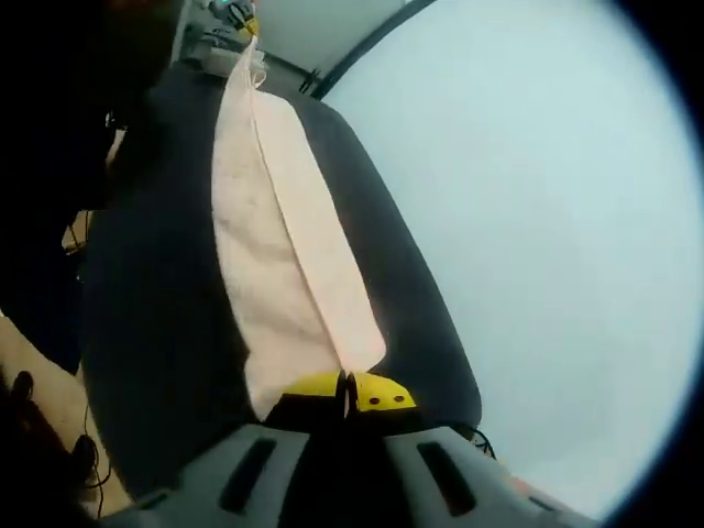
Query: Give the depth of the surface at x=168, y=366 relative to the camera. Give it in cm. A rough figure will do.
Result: 13 centimetres
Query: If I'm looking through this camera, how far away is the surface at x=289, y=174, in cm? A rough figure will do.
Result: 38 centimetres
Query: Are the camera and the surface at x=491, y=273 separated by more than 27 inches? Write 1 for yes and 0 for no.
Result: 0
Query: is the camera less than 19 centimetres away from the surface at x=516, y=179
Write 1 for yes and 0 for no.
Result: 0
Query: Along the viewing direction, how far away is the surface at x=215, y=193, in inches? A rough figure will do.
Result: 9 inches
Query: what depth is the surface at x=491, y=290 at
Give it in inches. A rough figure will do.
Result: 19 inches
